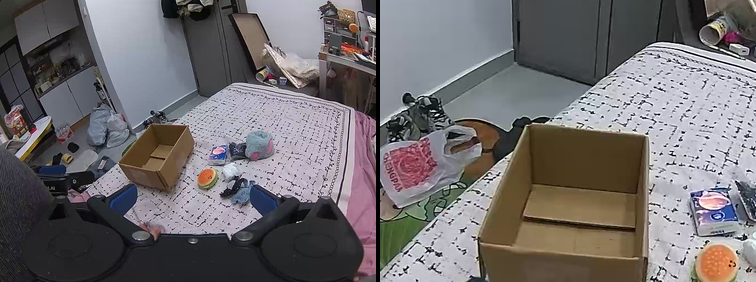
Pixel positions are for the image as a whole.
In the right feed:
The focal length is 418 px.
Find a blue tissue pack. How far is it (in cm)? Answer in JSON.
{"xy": [712, 210], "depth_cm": 52.8}
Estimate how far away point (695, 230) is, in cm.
52.9
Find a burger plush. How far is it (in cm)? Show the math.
Location: (715, 268)
Opposite edges: (694, 262), (737, 274)
Size in pixels = sqrt((737 - 694)^2 + (274 - 262)^2) = 45 px
Real size ≈ 5.1 cm
Depth = focal length * real size / size in pixels = 418 * 5.1 / 45 = 47.4 cm
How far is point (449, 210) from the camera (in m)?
0.500
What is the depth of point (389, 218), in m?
1.070
